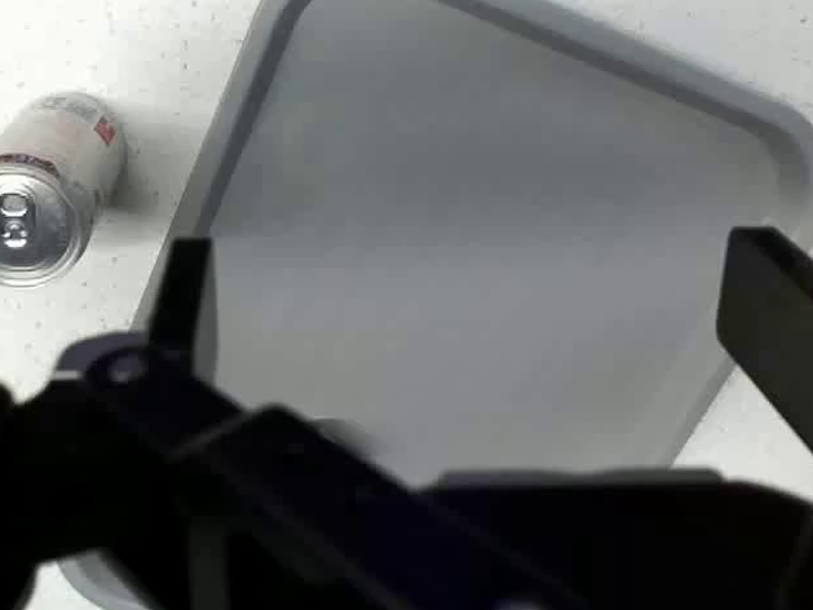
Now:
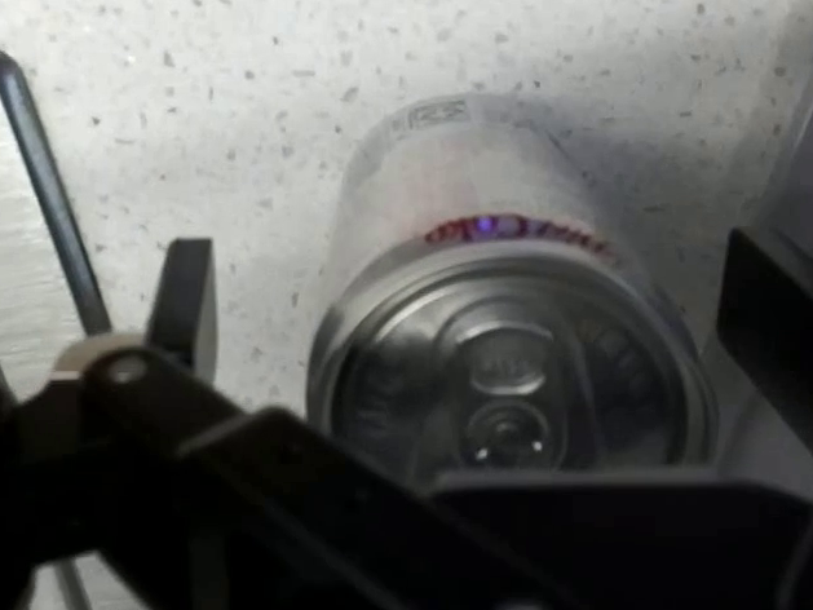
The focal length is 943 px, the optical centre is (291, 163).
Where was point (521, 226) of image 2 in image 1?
[35, 161]
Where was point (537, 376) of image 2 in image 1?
[24, 209]
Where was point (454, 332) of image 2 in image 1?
out of view
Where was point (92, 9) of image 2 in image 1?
out of view
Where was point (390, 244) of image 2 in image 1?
out of view
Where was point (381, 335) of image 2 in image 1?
out of view
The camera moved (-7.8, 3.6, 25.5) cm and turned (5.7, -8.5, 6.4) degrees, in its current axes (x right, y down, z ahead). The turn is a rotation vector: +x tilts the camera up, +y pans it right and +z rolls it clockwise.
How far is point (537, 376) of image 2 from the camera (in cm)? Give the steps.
In image 1: (24, 209)
Lens distortion: small
With the camera's turn undone = (24, 209) rotated by (-5.7, 8.5, -6.4) degrees = (180, 322)
Shift in x = 180 - 537 = -357 px
Pixels from centre = 180 - 291 = -111 px
Depth = (focal length * move right - pixels from centre * move ahead) / shift = (943 * (-7.8) - (-111) * 25.5) / (-357) = (-7355.4 - (-2830.5)) / (-357) = -4524.9 / (-357) = 12.7 cm
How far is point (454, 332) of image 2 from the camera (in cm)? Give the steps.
In image 1: out of view, so can't triangulate
Estimated depth: about 12.8 cm
